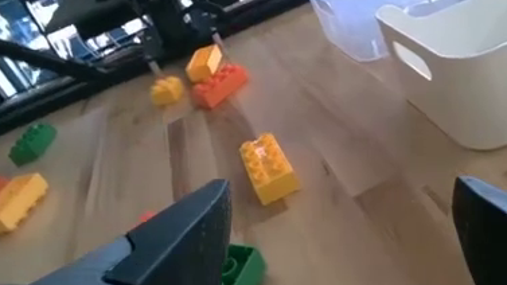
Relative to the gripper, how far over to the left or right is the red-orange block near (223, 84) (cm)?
left: 11.0 cm

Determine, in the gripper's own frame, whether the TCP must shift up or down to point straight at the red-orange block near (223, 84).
down

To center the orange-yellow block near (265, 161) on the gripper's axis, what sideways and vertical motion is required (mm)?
left: 43 mm, then down: 100 mm

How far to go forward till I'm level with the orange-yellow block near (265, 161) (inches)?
8.8 in

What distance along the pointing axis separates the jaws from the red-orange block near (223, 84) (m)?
0.412 m

